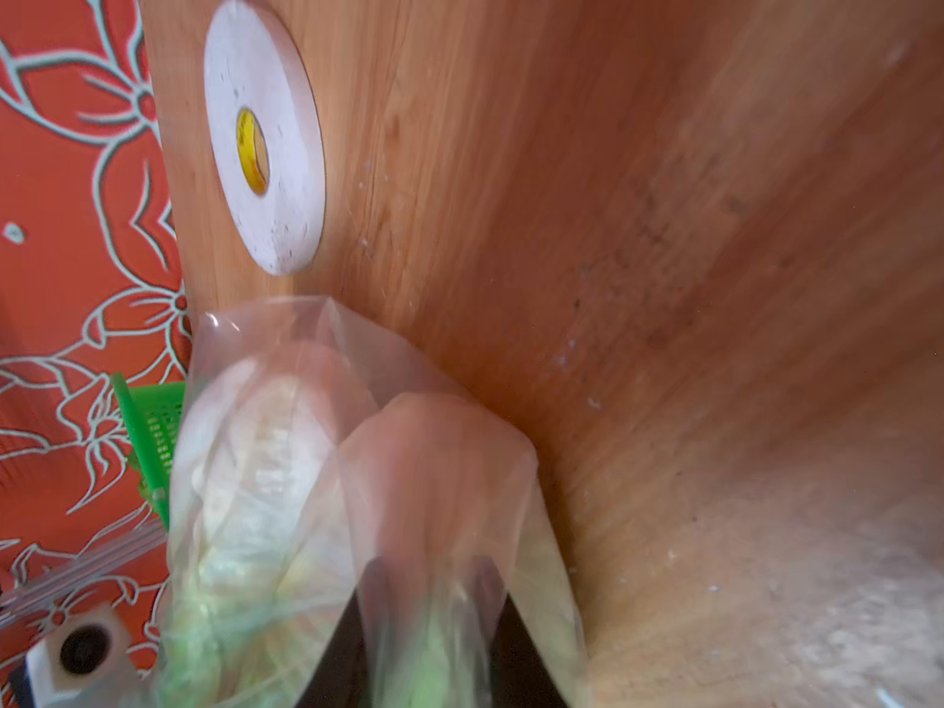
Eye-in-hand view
Prompt: Tell me whether the jaws would still fall short of the white tape roll once pushed 0.12 m along their axis.
(A) No (B) Yes
Response: (B)

Prompt: After going 0.15 m forward, am I still short of the green basket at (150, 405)?
(A) No (B) Yes
Response: (B)

Prompt: lateral delta fingertips to the green basket
(A) 0.272 m right (B) 0.272 m left
Response: (B)

Prompt: Need the left-right offset of the white tape roll wrt the fingertips.
(A) 0.085 m left (B) 0.085 m right
Response: (A)

